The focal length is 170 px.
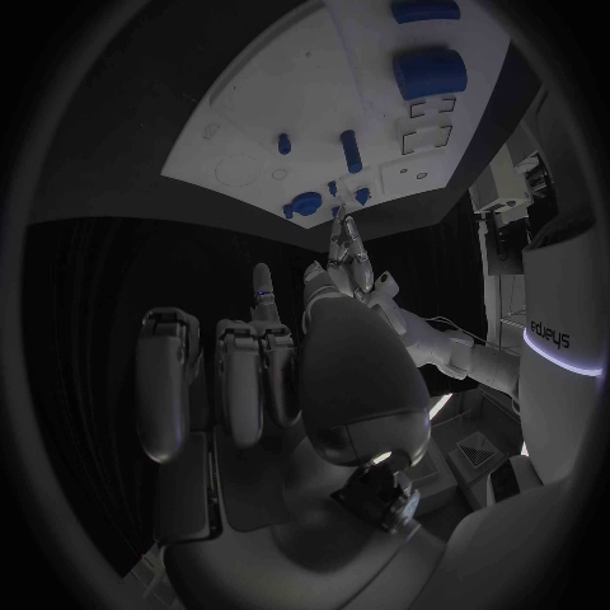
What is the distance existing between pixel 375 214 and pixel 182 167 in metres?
0.51

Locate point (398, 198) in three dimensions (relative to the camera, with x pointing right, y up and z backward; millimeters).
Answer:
(265, 227, -384)

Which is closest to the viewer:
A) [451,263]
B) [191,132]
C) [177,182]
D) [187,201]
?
[191,132]

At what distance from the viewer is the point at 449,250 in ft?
3.97

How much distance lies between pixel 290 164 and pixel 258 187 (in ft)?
0.23

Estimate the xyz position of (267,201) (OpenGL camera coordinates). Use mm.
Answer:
(-66, 168, -323)

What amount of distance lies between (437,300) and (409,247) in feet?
1.54

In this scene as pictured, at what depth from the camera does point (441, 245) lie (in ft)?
4.05

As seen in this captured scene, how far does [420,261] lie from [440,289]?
28.6 centimetres

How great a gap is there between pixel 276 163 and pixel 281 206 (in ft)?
0.43

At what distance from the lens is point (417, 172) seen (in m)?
0.26

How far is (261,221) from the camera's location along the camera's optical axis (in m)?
0.41

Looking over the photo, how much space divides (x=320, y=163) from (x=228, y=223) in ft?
0.79

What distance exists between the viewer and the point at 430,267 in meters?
1.28

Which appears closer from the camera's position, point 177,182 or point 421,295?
point 177,182

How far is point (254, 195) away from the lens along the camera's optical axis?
0.29 metres

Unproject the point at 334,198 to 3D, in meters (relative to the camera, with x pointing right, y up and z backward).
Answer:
(0.079, 0.191, -0.356)

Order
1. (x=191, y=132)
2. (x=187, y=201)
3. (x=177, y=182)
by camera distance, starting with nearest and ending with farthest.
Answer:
(x=191, y=132) < (x=177, y=182) < (x=187, y=201)

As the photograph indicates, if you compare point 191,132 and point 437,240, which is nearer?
point 191,132

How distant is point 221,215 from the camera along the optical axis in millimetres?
326

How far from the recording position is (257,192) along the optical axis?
11.16 inches

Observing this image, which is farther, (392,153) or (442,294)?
(442,294)

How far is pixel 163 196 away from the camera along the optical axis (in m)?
0.20
